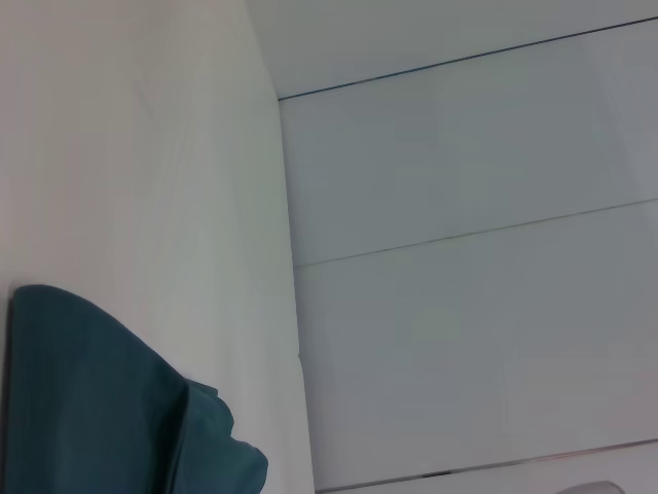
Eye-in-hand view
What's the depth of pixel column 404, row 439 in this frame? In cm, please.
95.6
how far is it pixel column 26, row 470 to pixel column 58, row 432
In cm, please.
2.5
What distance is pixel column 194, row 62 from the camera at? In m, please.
0.685
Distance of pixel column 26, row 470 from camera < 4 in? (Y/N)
N.
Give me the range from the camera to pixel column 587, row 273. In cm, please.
102.0
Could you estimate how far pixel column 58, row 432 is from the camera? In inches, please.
11.1
